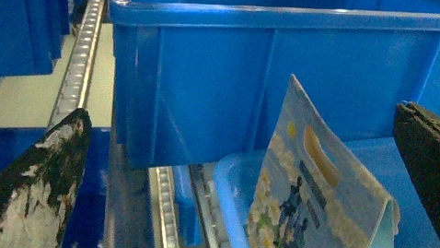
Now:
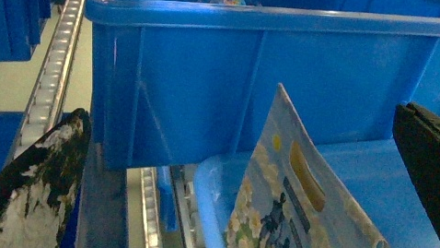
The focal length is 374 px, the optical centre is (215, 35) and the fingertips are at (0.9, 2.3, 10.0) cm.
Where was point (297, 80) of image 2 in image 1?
[309, 77]
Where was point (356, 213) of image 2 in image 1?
[367, 179]
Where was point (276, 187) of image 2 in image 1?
[293, 173]
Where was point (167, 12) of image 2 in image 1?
[184, 13]
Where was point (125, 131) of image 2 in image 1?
[147, 130]
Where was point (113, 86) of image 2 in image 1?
[135, 85]
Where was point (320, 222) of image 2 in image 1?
[335, 196]
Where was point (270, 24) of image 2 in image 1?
[281, 22]
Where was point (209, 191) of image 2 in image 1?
[229, 186]
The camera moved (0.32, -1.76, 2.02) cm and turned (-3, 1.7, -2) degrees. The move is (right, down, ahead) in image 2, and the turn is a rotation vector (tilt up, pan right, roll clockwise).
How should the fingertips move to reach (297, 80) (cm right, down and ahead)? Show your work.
In image 1: (309, 77)
Lens distortion: small
With the camera's turn undone = (309, 77) rotated by (3, -1.7, 2) degrees = (296, 60)
Parallax in y = 60 - 80 = -20 px
Pixels from centre = 60 - 35 = 25 px
Depth = (focal length × move down - pixels from centre × move ahead) / parallax = (374 × (-1.76) - 25 × 2.02) / (-20) = (-658.24 - 50.5) / (-20) = -708.74 / (-20) = 35.4 cm
Right of the camera = (x - centre x) × depth / focal length = (297 - 215) × 35.4 / 374 = 7.8 cm
Down from the camera = (y - centre y) × depth / focal length = (80 - 35) × 35.4 / 374 = 4.3 cm
Offset = (right, down, depth) - fingertips = (7.8, 4.3, 35.4) - (0.9, 2.3, 10.0) = (6.9, 2.0, 25.4) cm
Between the fingers? no
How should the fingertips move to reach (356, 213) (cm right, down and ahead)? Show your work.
In image 1: (367, 179)
Lens distortion: small
With the camera's turn undone = (367, 179) rotated by (3, -1.7, 2) degrees = (347, 160)
Parallax in y = 160 - 213 = -53 px
Pixels from centre = 160 - 35 = 125 px
Depth = (focal length × move down - pixels from centre × move ahead) / parallax = (374 × (-1.76) - 125 × 2.02) / (-53) = (-658.24 - 252.5) / (-53) = -910.74 / (-53) = 17.2 cm
Right of the camera ≈ 6.6 cm
Down from the camera ≈ 8.3 cm
Offset = (right, down, depth) - fingertips = (6.6, 8.3, 17.2) - (0.9, 2.3, 10.0) = (5.7, 6.0, 7.2) cm
Between the fingers? no
